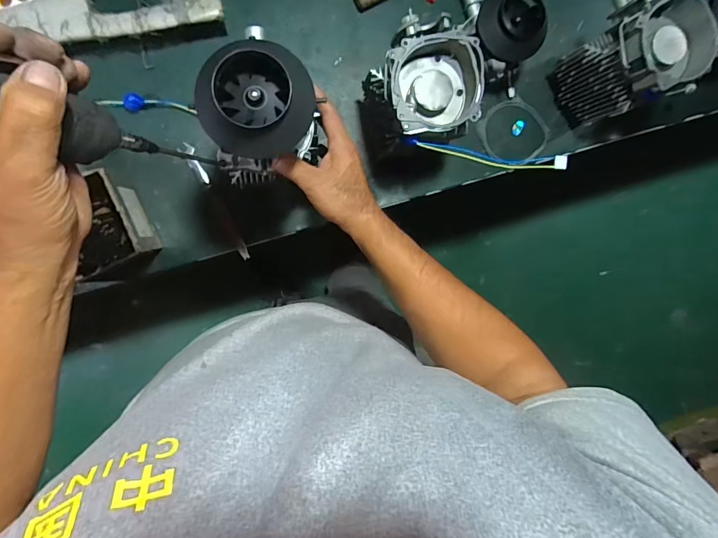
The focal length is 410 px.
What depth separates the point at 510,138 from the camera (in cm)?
74.9

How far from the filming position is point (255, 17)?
25.13 inches

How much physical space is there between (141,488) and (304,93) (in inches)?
12.75

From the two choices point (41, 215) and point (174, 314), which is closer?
point (41, 215)

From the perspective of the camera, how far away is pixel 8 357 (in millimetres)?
254

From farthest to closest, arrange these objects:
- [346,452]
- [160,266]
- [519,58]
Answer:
1. [160,266]
2. [519,58]
3. [346,452]

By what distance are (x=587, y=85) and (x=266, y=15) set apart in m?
0.533

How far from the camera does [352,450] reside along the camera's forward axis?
21.4 cm

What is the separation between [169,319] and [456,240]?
1057 mm

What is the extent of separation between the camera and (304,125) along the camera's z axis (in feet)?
1.255

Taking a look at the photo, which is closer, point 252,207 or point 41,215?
point 41,215

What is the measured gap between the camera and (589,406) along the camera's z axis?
0.310 metres

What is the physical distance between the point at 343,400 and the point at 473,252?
4.442 ft

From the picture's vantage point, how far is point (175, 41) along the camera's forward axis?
24.73 inches

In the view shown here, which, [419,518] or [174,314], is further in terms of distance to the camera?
[174,314]

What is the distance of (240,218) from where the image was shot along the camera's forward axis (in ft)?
2.207

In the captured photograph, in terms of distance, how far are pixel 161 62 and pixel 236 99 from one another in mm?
376

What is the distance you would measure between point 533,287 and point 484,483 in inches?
68.97

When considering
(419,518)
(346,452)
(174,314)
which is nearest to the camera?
(419,518)

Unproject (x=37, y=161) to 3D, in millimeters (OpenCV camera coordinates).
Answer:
(-168, -57, 209)

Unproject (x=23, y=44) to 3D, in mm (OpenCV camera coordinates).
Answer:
(-176, -118, 205)

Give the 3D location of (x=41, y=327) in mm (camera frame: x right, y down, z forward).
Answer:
(-204, 36, 265)

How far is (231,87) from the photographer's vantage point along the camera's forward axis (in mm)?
370
